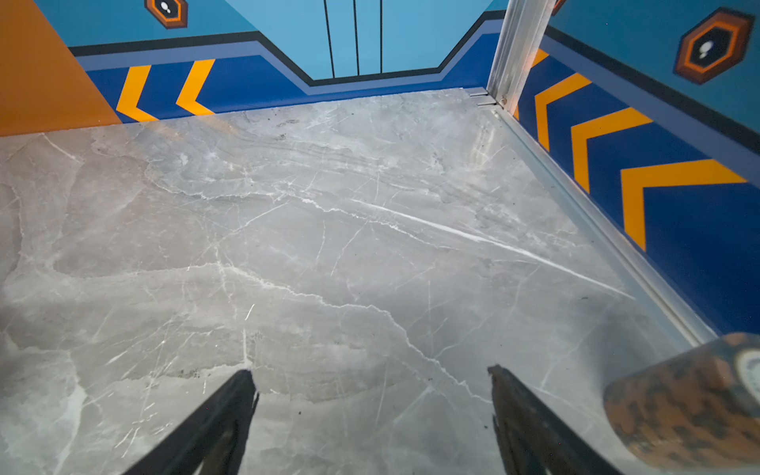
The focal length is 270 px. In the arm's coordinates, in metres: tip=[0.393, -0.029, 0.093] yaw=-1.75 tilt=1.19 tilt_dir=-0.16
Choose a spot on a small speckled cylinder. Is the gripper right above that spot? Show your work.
Small speckled cylinder: pixel (682, 409)
Where the gripper would land: (377, 421)
Error right in the picture ~ 0.131 m
Error up in the picture ~ -0.001 m
Picture right, in the arm's axes = (cos(yaw), sin(yaw)) = (cos(-1.75), sin(-1.75)) = (-0.178, -0.984)
Picture up, in the arm's axes = (-sin(yaw), cos(yaw)) = (0.984, -0.178)
Move = error right * picture right + error up * picture up = 0.131 * (-0.178, -0.984) + (-0.001) * (0.984, -0.178) = (-0.024, -0.129) m
Goal = tip + move = (0.393, -0.029) + (-0.024, -0.129) = (0.369, -0.158) m
Distance to move = sqrt((-0.024)**2 + (-0.129)**2) = 0.131 m
Lined up (within 0.02 m)? 0.131 >= 0.02, so no
